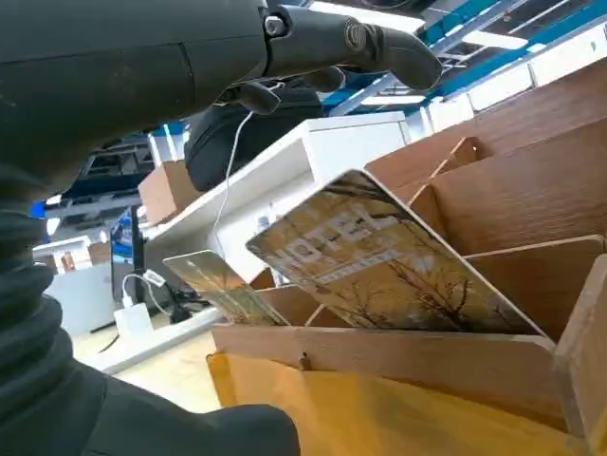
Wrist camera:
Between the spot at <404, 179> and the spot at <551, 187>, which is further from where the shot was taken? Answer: spot at <404, 179>
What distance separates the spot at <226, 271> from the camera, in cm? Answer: 17.6
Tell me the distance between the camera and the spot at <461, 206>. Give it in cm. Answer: 21.4
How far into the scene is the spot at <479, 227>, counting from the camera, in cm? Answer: 21.0
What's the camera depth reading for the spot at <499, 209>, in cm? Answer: 20.1
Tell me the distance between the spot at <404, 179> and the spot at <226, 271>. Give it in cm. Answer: 16.5
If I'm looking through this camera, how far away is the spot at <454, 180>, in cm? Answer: 21.3
